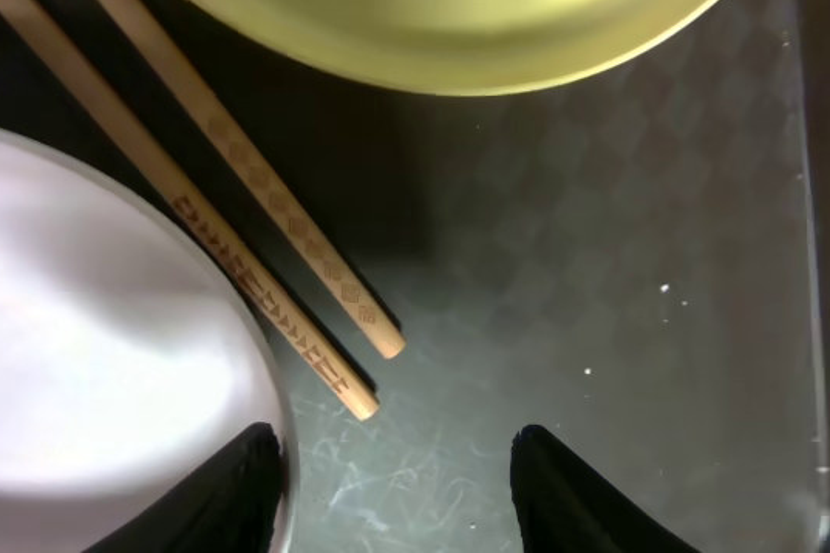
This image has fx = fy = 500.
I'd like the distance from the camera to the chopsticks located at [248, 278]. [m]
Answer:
0.123
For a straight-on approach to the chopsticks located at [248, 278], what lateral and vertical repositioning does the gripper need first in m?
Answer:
left by 0.034, up by 0.017
